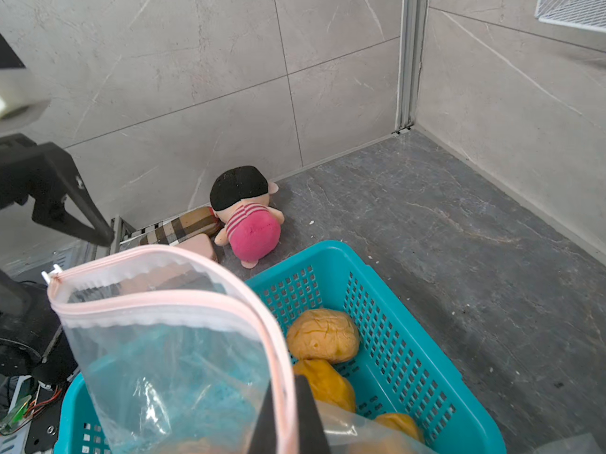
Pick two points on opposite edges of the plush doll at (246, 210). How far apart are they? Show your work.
Actual size ≈ 17.7 cm
Endpoints: (242, 166), (253, 267)
Size in pixels = √((253 − 242)² + (267 − 166)²) = 102 px
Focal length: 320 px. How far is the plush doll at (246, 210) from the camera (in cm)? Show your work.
Depth = focal length × actual size / size in pixels = 320 × 17.7 / 102 = 55.5 cm
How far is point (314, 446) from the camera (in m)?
0.065
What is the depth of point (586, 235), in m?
0.468
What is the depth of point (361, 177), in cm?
64.8
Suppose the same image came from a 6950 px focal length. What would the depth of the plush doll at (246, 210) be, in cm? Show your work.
Depth = focal length × actual size / size in pixels = 6950 × 17.7 / 102 = 1206.0 cm
